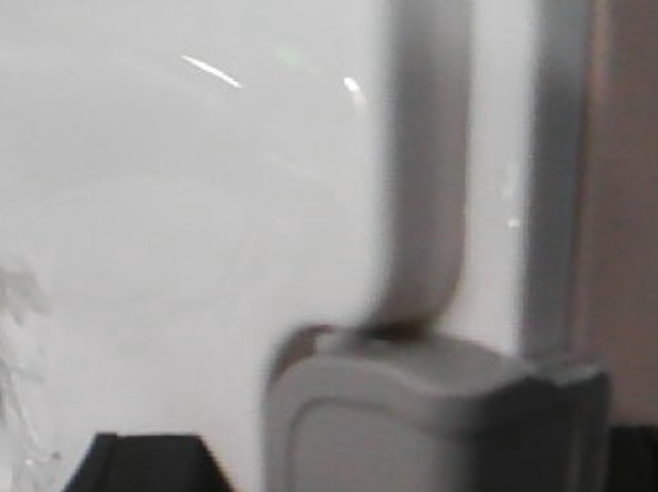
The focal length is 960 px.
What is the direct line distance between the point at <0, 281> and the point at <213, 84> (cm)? 6.7 centimeters
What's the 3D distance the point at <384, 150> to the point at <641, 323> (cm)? 3.4 centimeters
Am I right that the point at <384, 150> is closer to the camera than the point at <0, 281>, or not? yes
